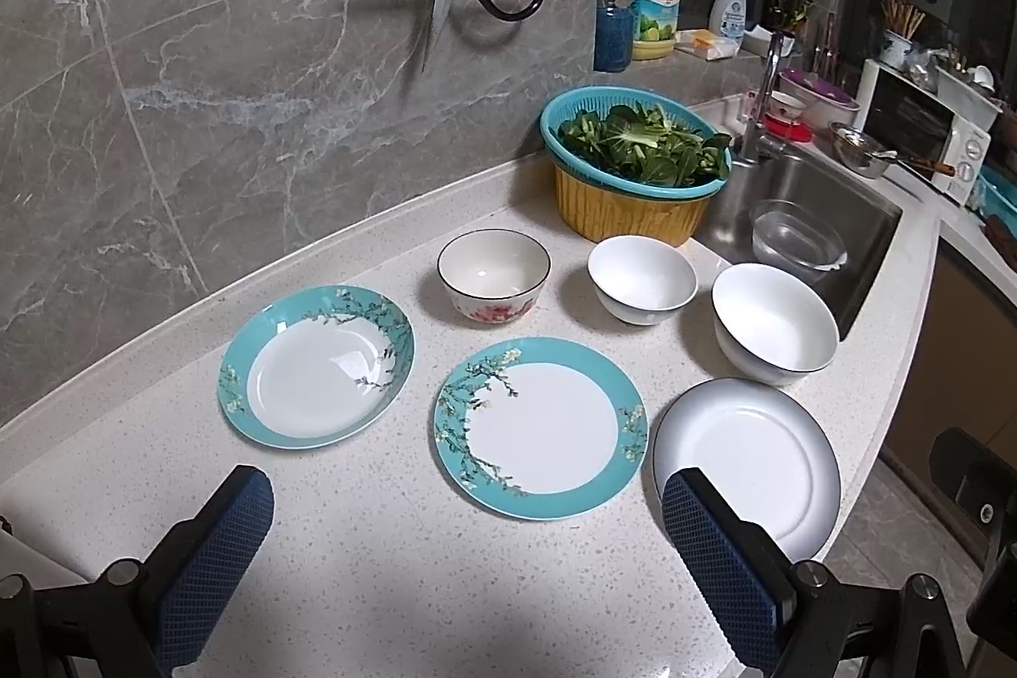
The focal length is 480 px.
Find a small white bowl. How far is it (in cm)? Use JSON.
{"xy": [641, 278], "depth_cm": 54.5}
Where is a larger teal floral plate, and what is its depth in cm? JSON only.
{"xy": [541, 426], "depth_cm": 44.2}
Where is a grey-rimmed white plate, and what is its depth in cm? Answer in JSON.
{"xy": [747, 462], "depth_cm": 39.7}
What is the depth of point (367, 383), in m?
0.49
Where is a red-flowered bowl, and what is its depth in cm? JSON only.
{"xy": [493, 276], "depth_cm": 58.2}
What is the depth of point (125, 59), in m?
0.28
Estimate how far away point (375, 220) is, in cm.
54.5
